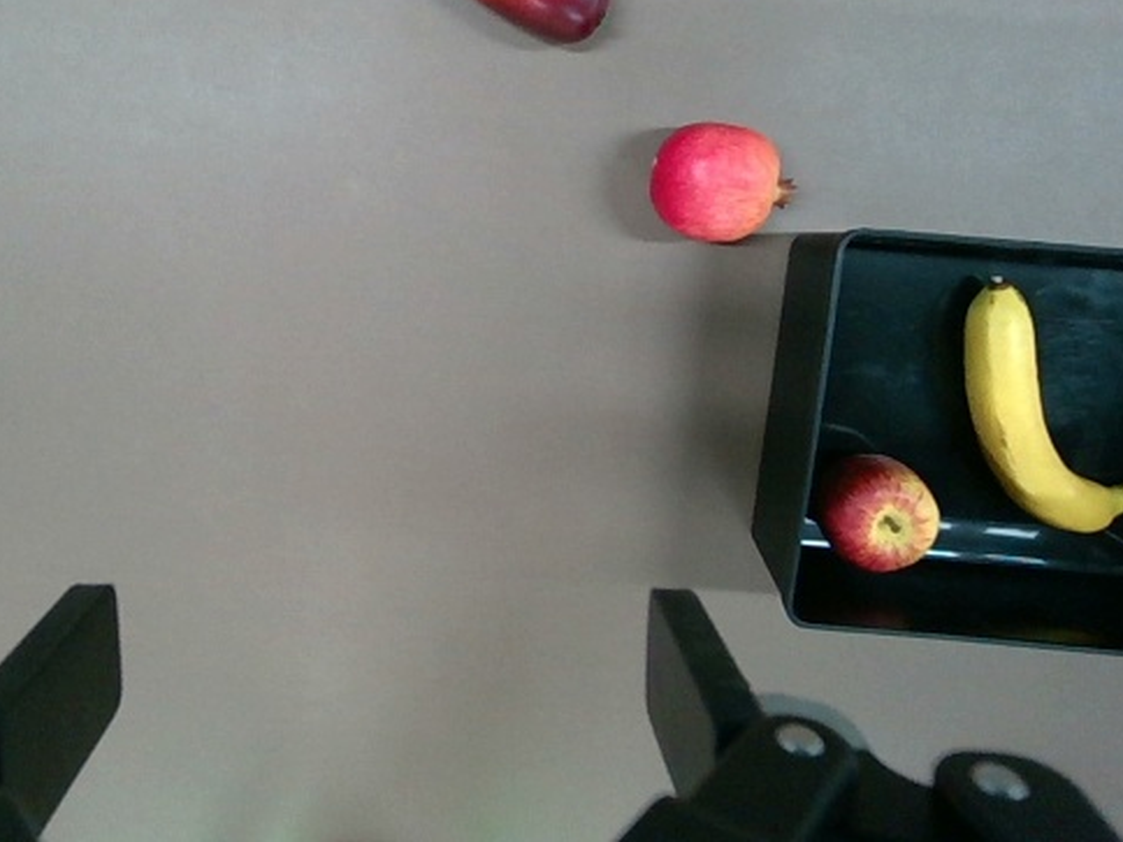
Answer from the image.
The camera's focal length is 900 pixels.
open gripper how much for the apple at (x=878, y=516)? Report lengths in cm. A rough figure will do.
7 cm
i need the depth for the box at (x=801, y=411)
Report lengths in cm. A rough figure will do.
55 cm
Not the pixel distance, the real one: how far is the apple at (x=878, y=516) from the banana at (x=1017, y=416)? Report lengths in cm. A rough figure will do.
11 cm
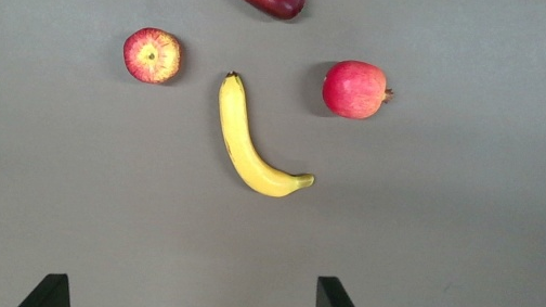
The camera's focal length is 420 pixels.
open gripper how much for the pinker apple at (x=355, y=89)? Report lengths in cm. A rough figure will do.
9 cm
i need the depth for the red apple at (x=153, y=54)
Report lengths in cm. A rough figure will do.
53 cm
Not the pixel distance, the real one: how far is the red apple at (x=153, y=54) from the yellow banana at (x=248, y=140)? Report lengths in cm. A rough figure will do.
17 cm
